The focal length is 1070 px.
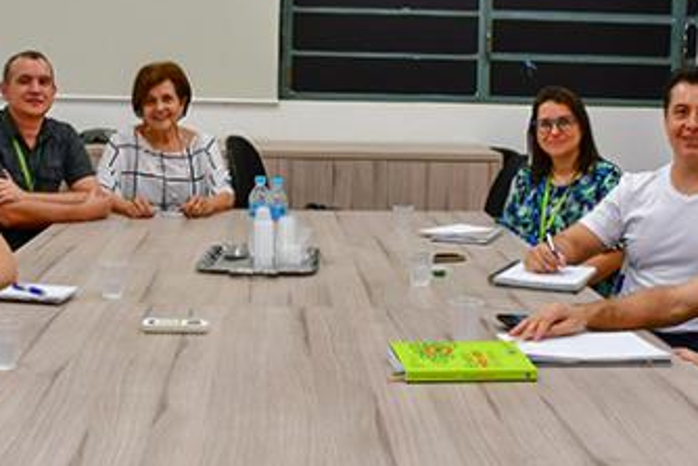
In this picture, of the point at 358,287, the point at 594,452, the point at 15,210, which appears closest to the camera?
the point at 594,452

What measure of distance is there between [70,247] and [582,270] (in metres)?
1.58

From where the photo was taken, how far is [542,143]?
13.1 ft

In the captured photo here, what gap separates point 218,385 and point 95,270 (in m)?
1.16

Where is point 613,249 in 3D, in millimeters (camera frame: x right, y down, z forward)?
(811, 49, 3402)

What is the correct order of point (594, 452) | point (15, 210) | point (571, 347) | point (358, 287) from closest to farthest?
point (594, 452) < point (571, 347) < point (358, 287) < point (15, 210)

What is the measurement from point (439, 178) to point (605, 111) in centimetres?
122

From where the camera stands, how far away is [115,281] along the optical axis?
2.71m

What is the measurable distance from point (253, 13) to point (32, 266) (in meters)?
3.27

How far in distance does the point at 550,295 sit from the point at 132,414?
141 centimetres

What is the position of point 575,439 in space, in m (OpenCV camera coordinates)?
(0.35, 0.32, 1.73)

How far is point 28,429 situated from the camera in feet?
5.53

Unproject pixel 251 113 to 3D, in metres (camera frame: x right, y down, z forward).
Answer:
(-0.56, -0.69, 6.13)

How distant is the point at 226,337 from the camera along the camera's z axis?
2307mm

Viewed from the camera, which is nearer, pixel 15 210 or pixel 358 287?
pixel 358 287

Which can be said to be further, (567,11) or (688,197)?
(567,11)

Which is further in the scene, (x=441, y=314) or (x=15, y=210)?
(x=15, y=210)

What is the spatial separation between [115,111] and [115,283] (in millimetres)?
3472

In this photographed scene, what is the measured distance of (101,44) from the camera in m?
5.95

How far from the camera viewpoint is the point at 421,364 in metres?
2.05

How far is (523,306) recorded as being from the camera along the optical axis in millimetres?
2720

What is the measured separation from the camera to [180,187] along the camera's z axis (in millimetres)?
4388

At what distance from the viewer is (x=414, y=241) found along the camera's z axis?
3.67 metres
